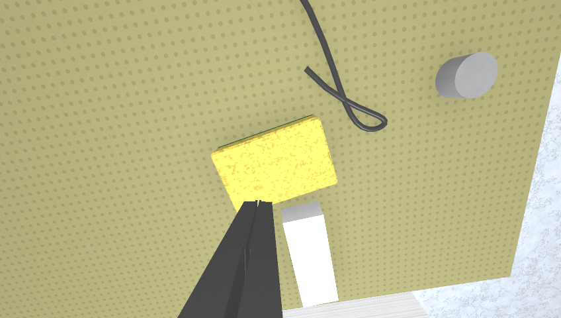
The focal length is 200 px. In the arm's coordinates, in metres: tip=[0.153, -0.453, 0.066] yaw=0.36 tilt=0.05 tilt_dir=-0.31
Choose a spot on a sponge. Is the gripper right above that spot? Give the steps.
Sponge: at (276, 163)
Spot straight below the gripper: (265, 157)
Offset right in the picture ≈ 0.011 m
Offset up in the picture ≈ -0.005 m
Picture right, in the arm's axes = (cos(yaw), sin(yaw)) = (cos(0.36), sin(0.36)) = (0.936, 0.352)
Picture up, in the arm's axes = (-sin(yaw), cos(yaw)) = (-0.352, 0.936)
Move = offset right × picture right + offset up × picture up = 0.011 × (0.936, 0.352) + (-0.005) × (-0.352, 0.936) = (0.012, -0.001) m
Goal = tip + move = (0.153, -0.453) + (0.012, -0.001) = (0.165, -0.454) m
Length of the move = √(0.012² + (-0.001)²) = 0.012 m
Lined up (within 0.02 m)? 0.012 < 0.02, so yes
